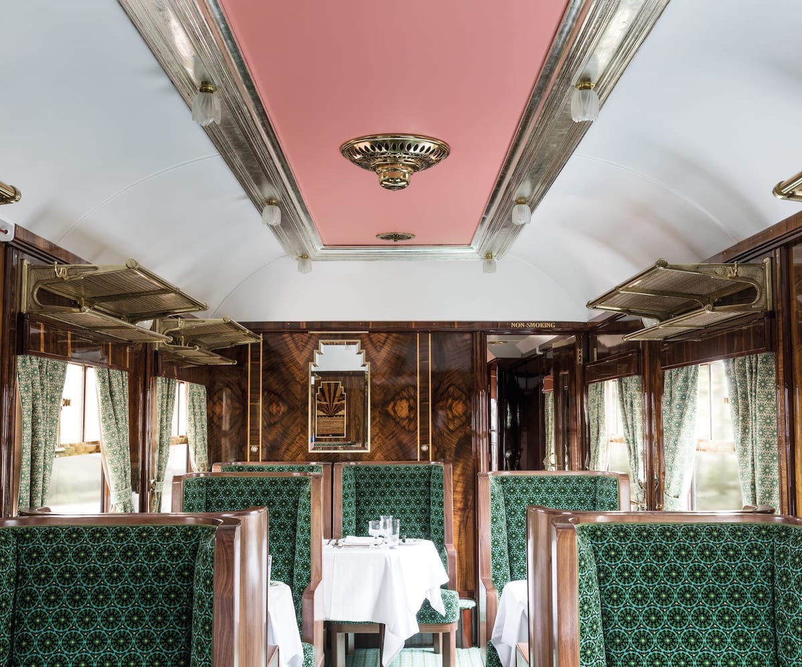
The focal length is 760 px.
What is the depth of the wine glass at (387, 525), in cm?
526.2
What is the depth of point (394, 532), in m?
5.158
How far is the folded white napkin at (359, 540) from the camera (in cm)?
520.7
